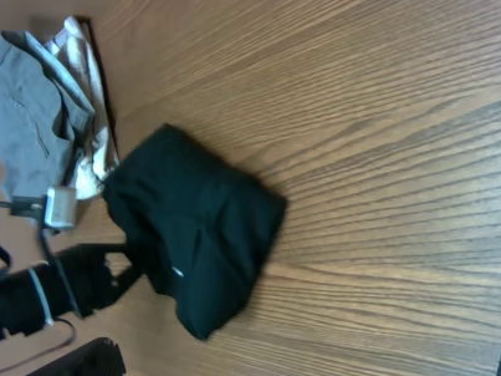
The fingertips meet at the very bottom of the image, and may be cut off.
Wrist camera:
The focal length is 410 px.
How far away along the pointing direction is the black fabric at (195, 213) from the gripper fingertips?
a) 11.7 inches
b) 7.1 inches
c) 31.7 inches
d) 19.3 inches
a

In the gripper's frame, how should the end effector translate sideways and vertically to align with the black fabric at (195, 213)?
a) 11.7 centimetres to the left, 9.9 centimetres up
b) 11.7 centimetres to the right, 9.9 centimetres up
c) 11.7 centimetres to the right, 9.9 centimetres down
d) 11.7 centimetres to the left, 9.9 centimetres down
d

